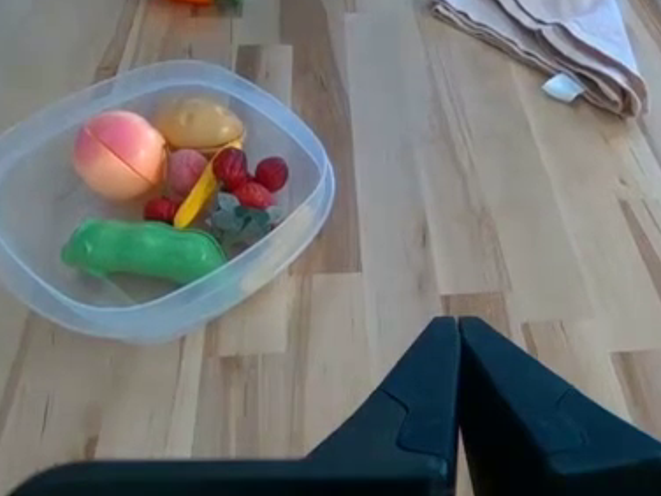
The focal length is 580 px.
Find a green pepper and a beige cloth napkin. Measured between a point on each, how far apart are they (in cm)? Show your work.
Green pepper: at (145, 248), depth ≈ 29.5 cm
Beige cloth napkin: at (531, 2), depth ≈ 50.8 cm
Gap in the image plane ≈ 32.8 cm
Depth gap = 50.8 - 29.5 = 21.3 cm
Straight-line distance = √(gap in the image plane² + depth gap²) = √(32.8² + 21.3²) = 39.1 cm
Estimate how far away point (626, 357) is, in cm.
31.6
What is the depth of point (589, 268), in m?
0.350
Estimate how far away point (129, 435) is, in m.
0.270
